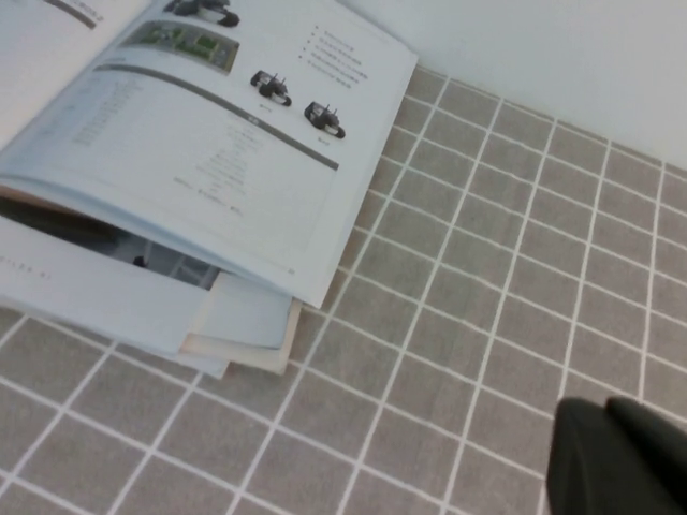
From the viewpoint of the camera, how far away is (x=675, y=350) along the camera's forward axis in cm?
43.8

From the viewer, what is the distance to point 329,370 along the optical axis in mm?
371

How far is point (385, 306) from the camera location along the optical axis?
0.408 m

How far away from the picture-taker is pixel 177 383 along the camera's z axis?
0.348m

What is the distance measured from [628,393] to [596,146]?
0.773 ft

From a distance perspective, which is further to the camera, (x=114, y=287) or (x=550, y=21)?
(x=550, y=21)

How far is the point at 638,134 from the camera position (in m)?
0.552

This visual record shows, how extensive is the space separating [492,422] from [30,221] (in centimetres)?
28.7

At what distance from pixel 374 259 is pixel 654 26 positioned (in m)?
0.275

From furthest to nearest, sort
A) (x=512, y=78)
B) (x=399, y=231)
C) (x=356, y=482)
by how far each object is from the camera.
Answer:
1. (x=512, y=78)
2. (x=399, y=231)
3. (x=356, y=482)

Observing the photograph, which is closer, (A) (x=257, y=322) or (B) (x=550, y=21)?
(A) (x=257, y=322)

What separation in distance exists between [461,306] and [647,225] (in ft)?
0.624

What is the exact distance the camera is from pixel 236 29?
1.595 feet

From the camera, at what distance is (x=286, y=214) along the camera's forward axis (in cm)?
40.9

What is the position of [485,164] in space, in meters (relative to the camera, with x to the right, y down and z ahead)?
(0.112, -0.084, 0.510)

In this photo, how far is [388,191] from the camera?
470 mm

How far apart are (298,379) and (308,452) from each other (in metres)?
0.042

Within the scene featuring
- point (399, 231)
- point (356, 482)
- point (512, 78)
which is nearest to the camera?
point (356, 482)

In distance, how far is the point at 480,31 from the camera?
532mm

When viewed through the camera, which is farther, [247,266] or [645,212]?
[645,212]

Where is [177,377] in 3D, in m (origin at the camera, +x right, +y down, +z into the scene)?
(-0.088, 0.056, 0.350)

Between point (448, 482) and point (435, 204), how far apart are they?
0.204m

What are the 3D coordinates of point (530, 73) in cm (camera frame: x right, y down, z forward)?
(15.7, -16.5, 54.4)
